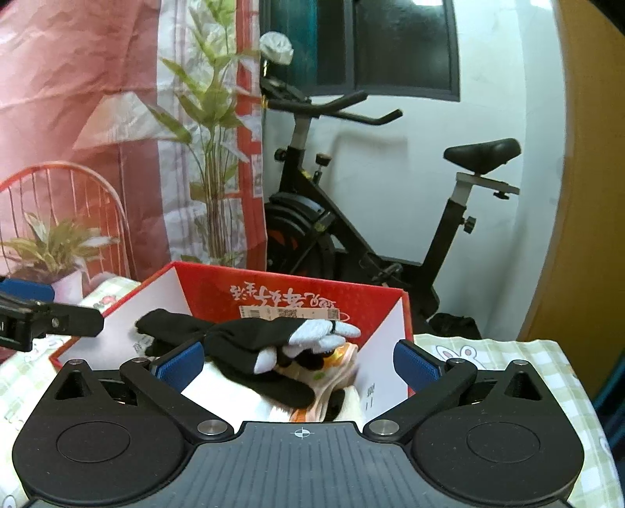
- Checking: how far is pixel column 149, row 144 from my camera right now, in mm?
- 592 mm
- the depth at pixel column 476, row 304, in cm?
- 108.8 cm
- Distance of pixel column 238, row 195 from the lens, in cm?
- 90.2 cm
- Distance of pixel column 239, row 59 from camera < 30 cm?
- no
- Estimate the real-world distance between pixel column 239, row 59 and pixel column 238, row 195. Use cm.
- 45.4 cm
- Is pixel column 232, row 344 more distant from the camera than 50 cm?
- no
